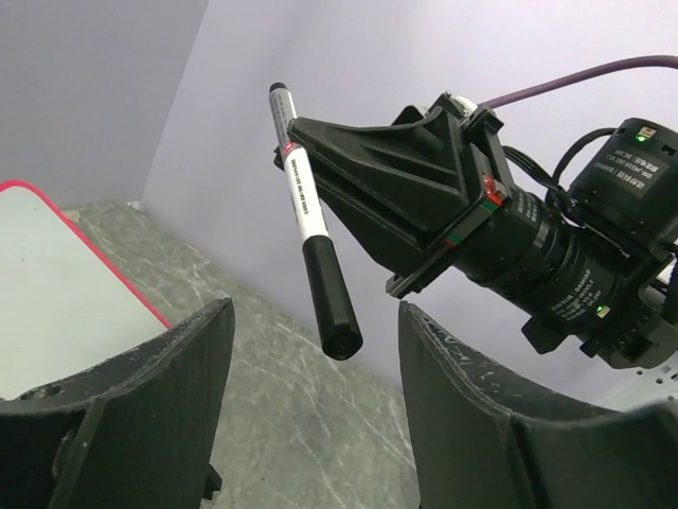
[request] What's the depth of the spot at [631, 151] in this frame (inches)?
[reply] It's about 9.5 inches away.
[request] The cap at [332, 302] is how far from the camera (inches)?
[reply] Depth: 5.4 inches.
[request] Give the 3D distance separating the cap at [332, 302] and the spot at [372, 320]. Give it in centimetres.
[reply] 67.2 centimetres or so.
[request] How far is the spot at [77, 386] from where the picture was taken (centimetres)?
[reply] That's 7.8 centimetres.
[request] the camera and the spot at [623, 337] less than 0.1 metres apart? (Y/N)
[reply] N
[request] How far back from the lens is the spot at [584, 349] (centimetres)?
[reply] It's roughly 29.8 centimetres from the lens.
